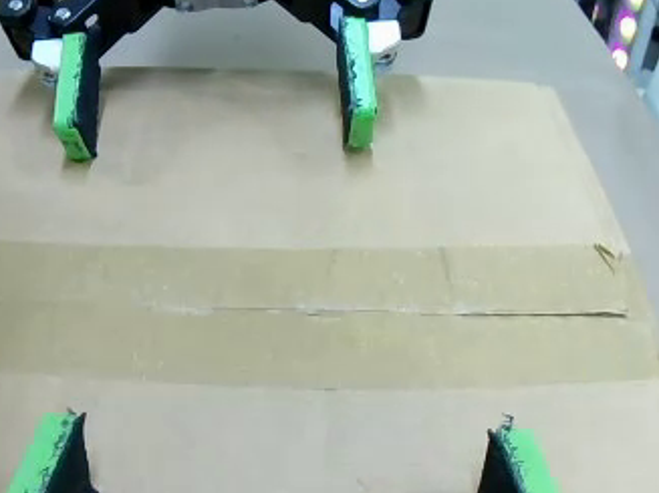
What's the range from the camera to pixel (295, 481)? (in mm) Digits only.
153

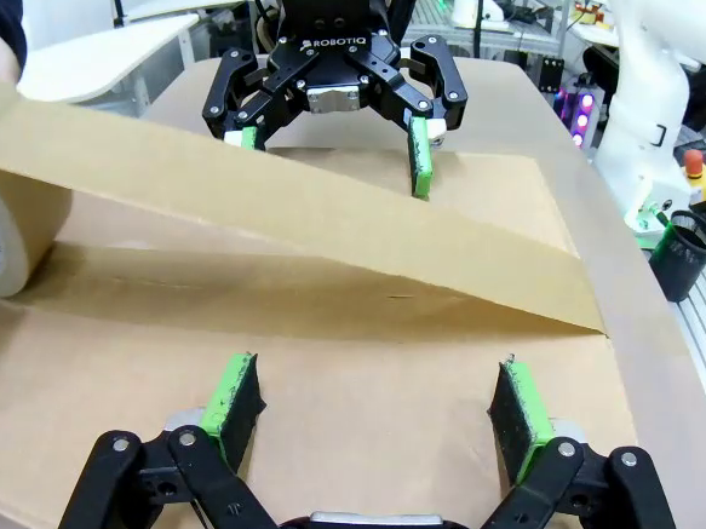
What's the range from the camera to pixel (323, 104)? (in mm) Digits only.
241

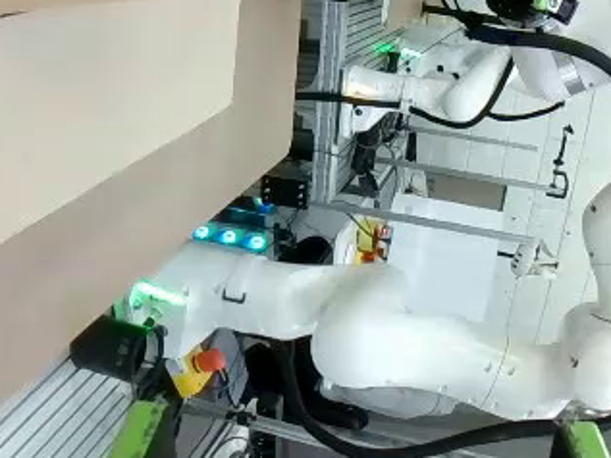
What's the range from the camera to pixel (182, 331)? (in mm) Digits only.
1003

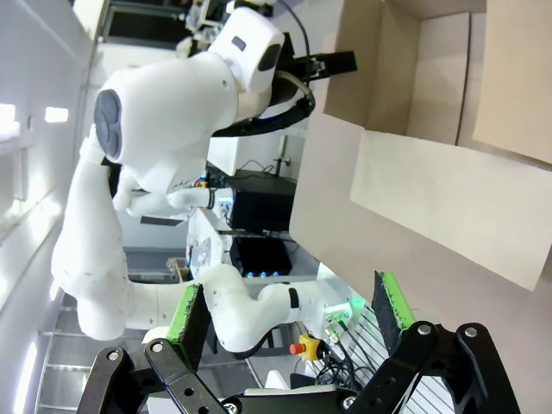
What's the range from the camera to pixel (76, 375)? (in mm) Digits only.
2966

